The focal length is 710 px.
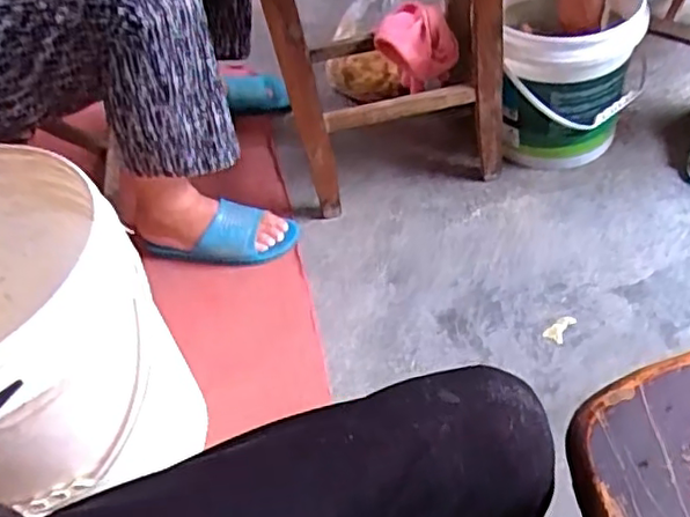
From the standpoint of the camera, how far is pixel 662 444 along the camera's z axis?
40.7 centimetres

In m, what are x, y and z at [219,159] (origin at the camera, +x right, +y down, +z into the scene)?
(-0.162, -0.133, 0.983)

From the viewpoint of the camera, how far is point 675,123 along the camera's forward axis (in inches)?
46.06

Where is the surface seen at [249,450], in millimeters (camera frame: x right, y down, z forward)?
(-50, 105, 401)

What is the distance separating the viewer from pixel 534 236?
106.1 centimetres

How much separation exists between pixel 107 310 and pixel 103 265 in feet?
0.137

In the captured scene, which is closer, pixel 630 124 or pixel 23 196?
pixel 23 196

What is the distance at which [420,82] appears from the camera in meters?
1.180

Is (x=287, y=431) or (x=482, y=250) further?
(x=482, y=250)

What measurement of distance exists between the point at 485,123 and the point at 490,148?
5.1cm

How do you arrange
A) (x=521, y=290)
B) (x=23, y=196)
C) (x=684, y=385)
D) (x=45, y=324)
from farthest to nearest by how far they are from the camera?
1. (x=521, y=290)
2. (x=23, y=196)
3. (x=45, y=324)
4. (x=684, y=385)

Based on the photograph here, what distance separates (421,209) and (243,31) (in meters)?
0.395

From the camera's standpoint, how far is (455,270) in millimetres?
1045

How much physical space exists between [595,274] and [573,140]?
242 mm

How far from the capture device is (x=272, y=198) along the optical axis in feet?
3.905

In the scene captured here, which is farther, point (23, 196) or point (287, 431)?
point (23, 196)

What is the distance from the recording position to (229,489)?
38.3 centimetres

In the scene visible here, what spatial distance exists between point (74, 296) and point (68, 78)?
1.128 ft

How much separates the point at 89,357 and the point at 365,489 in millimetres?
384

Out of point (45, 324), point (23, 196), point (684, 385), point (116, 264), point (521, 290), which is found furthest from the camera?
point (521, 290)

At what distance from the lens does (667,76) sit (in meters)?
1.268

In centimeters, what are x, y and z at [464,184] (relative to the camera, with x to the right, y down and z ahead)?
(20.0, -12.3, 115.7)

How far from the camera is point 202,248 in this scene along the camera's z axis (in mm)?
1083
